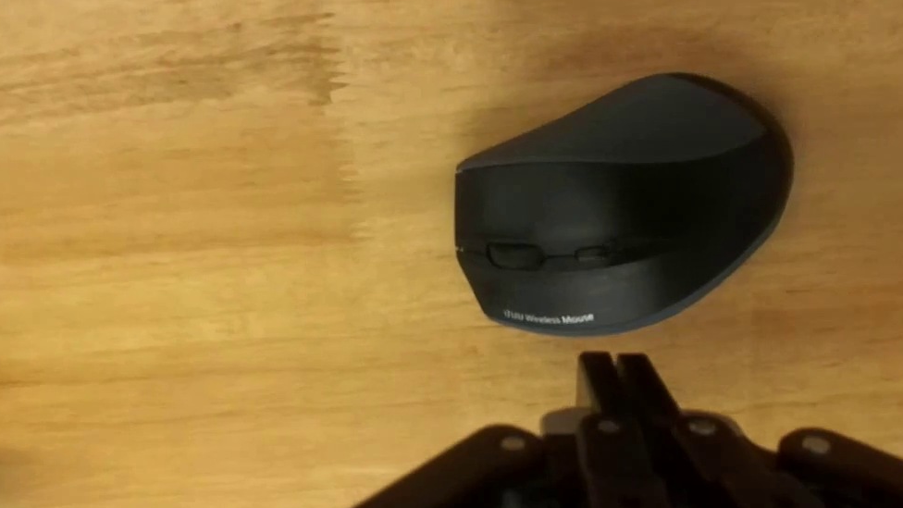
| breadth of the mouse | 0.067 m |
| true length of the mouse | 0.101 m |
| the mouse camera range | 0.185 m |
